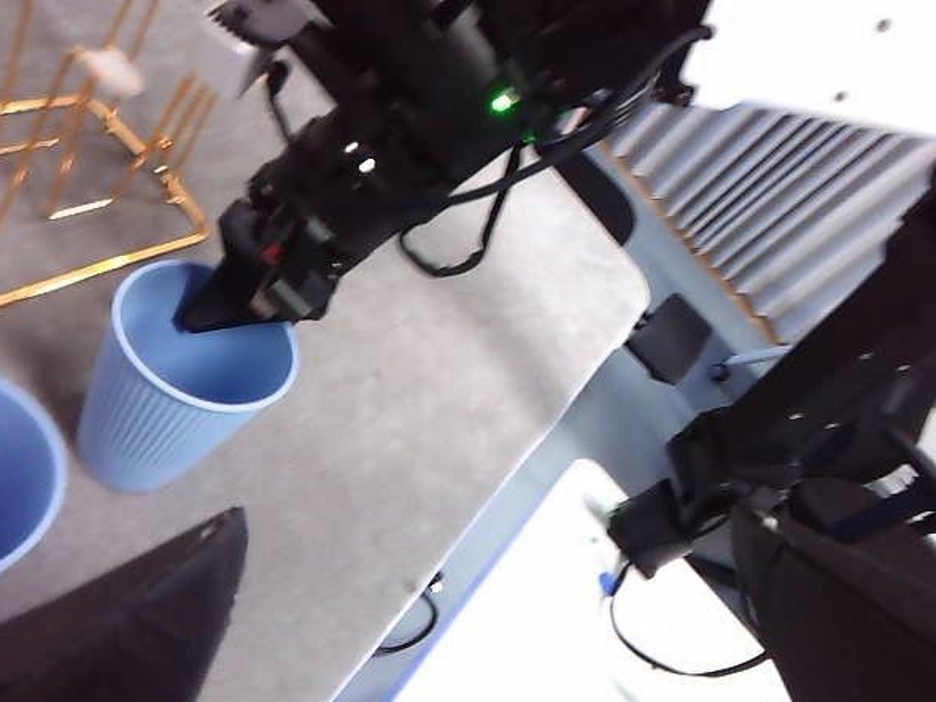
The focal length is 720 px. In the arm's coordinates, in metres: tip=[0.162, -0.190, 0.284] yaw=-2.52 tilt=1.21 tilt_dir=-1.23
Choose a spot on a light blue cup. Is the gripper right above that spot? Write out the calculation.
Light blue cup: at (172, 389)
Where the gripper would land: below the image
Error right in the image ≈ -0.046 m
Error up in the image ≈ 0.136 m
Image right, in the arm's axes = (cos(yaw), sin(yaw)) = (cos(-2.52), sin(-2.52)) = (-0.813, -0.582)
Image up, in the arm's axes = (-sin(yaw), cos(yaw)) = (0.582, -0.813)
Move = error right × image right + error up × image up = -0.046 × (-0.813, -0.582) + 0.136 × (0.582, -0.813) = (0.117, -0.084) m
New position = tip + move = (0.162, -0.190) + (0.117, -0.084) = (0.279, -0.274) m
Distance to move = √(0.117² + (-0.084)²) = 0.144 m
Lined up (within 0.02 m)? 0.144 ≥ 0.02, so no
